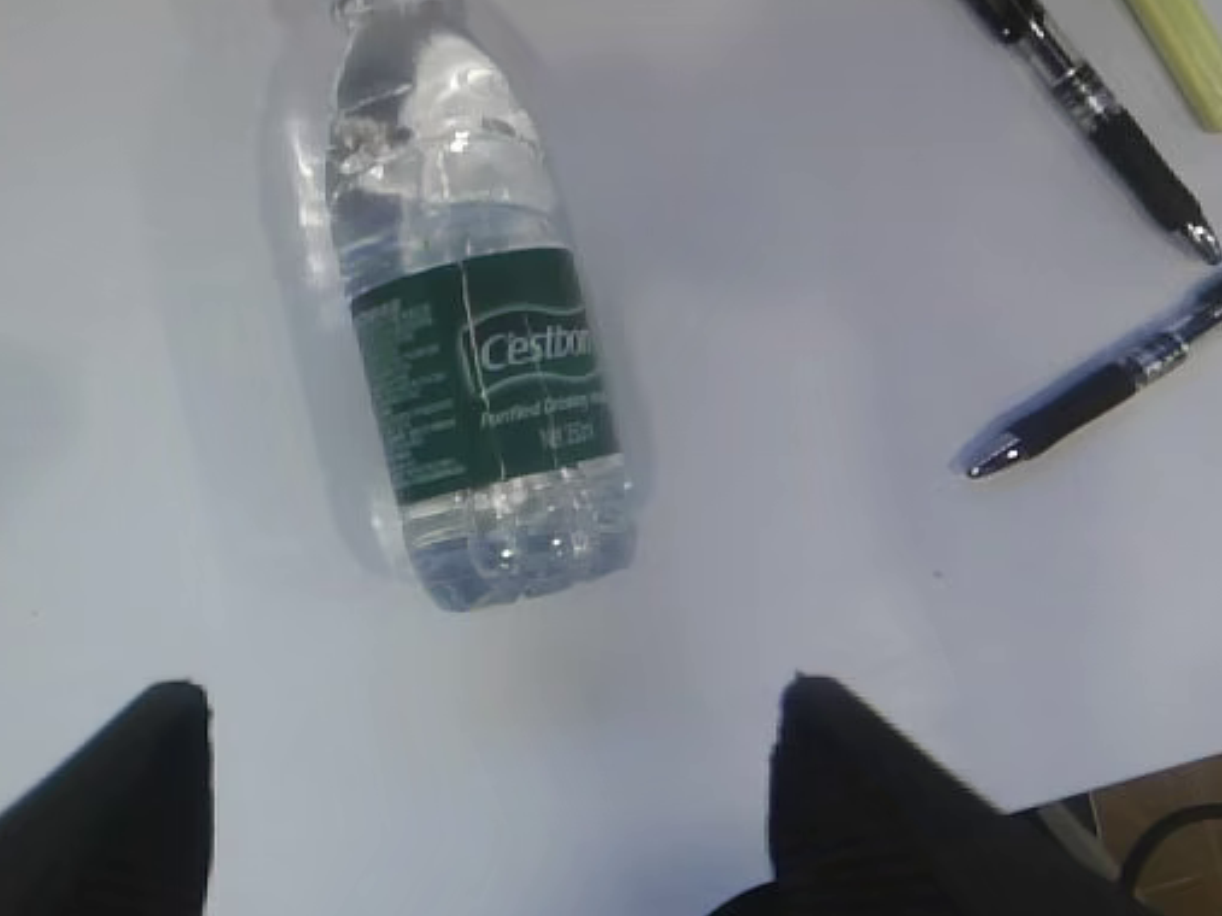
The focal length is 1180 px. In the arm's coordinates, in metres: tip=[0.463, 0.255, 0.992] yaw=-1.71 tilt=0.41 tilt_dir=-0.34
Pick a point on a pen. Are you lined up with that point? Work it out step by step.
Pen: at (1109, 124)
Going straight down, the gripper lands at: (415, 587)
Offset right in the picture ≈ 0.200 m
Offset up in the picture ≈ 0.136 m
Picture right, in the arm's axes = (cos(yaw), sin(yaw)) = (cos(-1.71), sin(-1.71)) = (-0.139, -0.990)
Picture up, in the arm's axes = (-sin(yaw), cos(yaw)) = (0.990, -0.139)
Move = offset right × picture right + offset up × picture up = 0.200 × (-0.139, -0.990) + 0.136 × (0.990, -0.139) = (0.107, -0.217) m
Target = tip + move = (0.463, 0.255) + (0.107, -0.217) = (0.570, 0.038) m
Length of the move = √(0.107² + (-0.217)²) = 0.242 m
Lined up (within 0.02 m)? 0.242 ≥ 0.02, so no
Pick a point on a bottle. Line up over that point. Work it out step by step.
Bottle: at (461, 288)
Going straight down, the gripper lands at: (415, 587)
Offset right in the picture ≈ 0.009 m
Offset up in the picture ≈ 0.075 m
Picture right, in the arm's axes = (cos(yaw), sin(yaw)) = (cos(-1.71), sin(-1.71)) = (-0.139, -0.990)
Picture up, in the arm's axes = (-sin(yaw), cos(yaw)) = (0.990, -0.139)
Move = offset right × picture right + offset up × picture up = 0.009 × (-0.139, -0.990) + 0.075 × (0.990, -0.139) = (0.073, -0.019) m
Target = tip + move = (0.463, 0.255) + (0.073, -0.019) = (0.536, 0.236) m
Length of the move = √(0.073² + (-0.019)²) = 0.075 m
Lined up before moving (within 0.02 m)? 0.075 ≥ 0.02, so no
